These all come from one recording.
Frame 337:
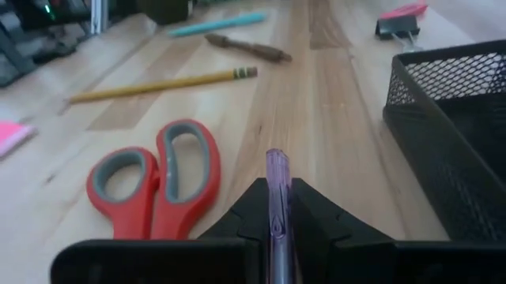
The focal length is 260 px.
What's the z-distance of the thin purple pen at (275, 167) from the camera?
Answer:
4 in.
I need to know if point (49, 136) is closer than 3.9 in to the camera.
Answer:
No.
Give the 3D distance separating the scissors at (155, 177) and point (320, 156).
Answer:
3 in.
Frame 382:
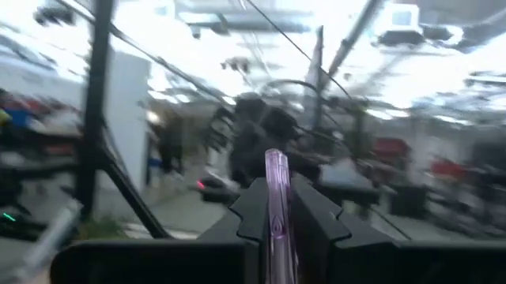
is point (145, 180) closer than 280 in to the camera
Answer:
Yes.
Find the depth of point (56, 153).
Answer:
24 in.
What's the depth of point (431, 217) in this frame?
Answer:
156 in.
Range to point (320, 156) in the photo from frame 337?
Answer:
5 in.
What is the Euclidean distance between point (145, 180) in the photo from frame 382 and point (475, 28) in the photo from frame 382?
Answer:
204 in.
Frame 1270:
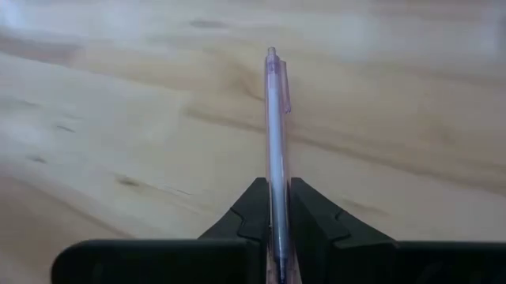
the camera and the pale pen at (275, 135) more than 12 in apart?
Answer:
No.
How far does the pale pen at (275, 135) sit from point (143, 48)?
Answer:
7 in.
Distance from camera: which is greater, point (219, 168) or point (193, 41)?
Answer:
Point (193, 41).
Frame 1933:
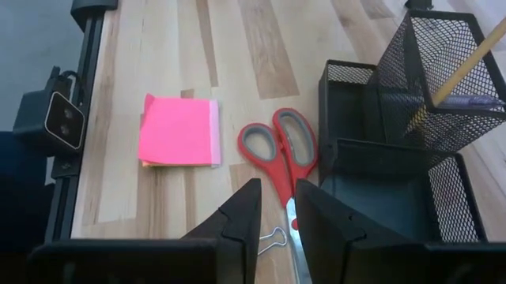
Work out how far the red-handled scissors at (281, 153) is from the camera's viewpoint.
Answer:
10 in.
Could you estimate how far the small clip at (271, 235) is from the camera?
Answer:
9 in.
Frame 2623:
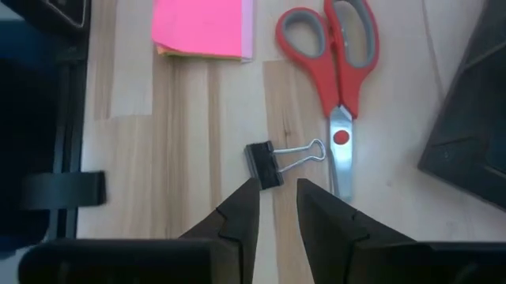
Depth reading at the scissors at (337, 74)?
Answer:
8 in.
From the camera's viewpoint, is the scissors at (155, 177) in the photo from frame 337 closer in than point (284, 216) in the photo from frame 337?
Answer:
No.
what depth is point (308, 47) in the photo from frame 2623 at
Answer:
8 in.
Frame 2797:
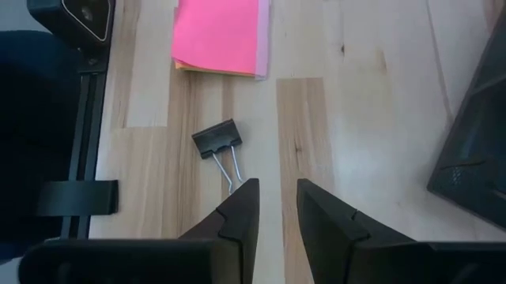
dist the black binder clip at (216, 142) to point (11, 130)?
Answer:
7 in.
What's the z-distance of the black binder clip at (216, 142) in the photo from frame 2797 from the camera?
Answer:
7 in.
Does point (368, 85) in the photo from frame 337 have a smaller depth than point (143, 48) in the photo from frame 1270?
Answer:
Yes.
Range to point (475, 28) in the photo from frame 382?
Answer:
127 in.
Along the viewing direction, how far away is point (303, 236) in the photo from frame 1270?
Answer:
3 in.
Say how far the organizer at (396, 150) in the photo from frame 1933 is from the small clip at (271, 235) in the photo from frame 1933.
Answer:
5 in.
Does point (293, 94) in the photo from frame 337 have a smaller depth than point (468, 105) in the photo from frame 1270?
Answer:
No.
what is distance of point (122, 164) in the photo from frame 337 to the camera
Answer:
6 in.
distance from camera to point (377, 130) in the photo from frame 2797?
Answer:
8 in.
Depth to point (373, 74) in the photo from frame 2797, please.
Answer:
8 in.
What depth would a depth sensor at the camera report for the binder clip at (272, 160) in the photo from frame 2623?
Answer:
7 in.
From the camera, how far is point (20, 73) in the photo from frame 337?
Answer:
13 in.
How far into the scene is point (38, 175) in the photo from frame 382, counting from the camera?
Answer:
24 in.
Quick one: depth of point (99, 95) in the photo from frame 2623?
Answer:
8 in.
